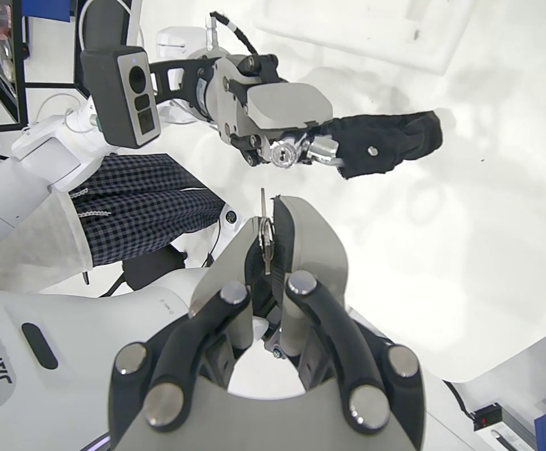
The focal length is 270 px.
<question>Who's farther from the camera here, the point at [457, 365] or the point at [363, 127]?</question>
<answer>point at [457, 365]</answer>
<question>More than 67 cm between the camera and the point at [492, 303]? True or false?</question>
<answer>false</answer>
<question>which one is more distant the point at [248, 442] or the point at [276, 183]</question>
<answer>point at [276, 183]</answer>
<question>What's the straight distance from the point at [248, 442] over to the point at [457, 365]? Use centimeters. Number only.</question>
<answer>56.1</answer>
